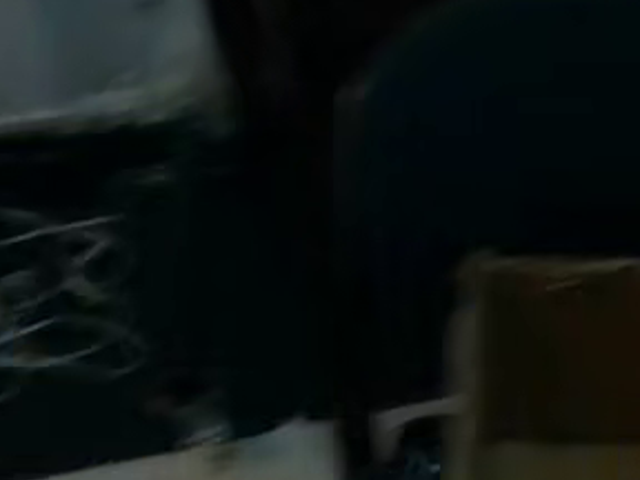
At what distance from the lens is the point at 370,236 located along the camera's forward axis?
0.58m

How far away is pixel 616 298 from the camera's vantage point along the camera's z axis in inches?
22.61

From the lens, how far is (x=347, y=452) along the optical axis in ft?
2.17

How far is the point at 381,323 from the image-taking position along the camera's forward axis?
0.60 meters
